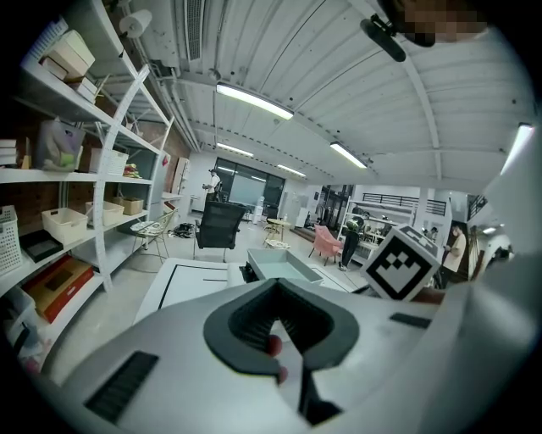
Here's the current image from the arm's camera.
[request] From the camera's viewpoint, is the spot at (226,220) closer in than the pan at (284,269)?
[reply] no
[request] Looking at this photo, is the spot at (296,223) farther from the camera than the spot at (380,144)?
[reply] yes
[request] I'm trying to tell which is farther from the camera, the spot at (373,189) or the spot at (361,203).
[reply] spot at (373,189)
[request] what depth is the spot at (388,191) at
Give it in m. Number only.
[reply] 4.76
